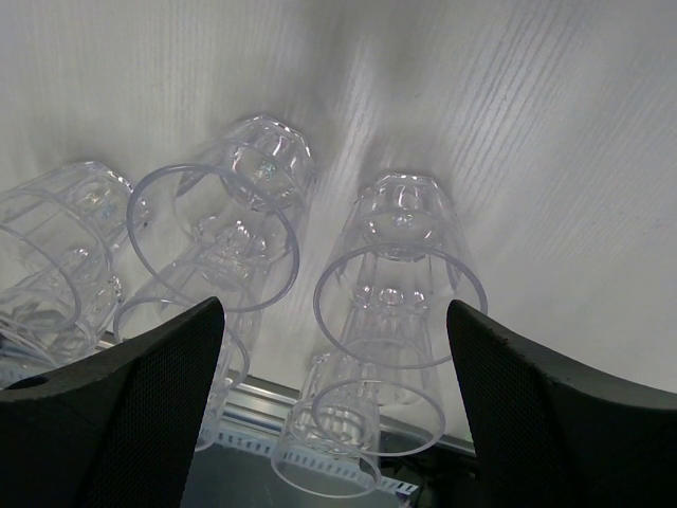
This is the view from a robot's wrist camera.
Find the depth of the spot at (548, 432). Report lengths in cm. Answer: ~7.5 cm.
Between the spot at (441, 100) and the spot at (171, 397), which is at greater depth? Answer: The spot at (441, 100).
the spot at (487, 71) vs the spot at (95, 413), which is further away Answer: The spot at (487, 71).
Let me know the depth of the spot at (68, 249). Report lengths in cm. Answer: ~23.2 cm.
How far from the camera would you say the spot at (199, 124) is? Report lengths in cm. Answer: ~25.2 cm.
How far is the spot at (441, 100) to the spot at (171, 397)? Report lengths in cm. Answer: ~19.6 cm.
